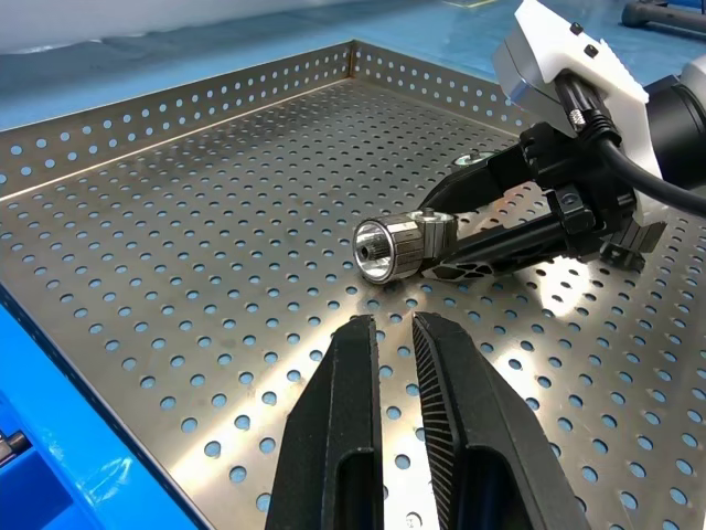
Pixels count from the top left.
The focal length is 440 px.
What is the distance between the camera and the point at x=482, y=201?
0.267 m
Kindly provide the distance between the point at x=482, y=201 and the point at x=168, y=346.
0.194 m
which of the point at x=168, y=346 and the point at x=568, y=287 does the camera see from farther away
The point at x=568, y=287
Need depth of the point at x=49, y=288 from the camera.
0.220 m
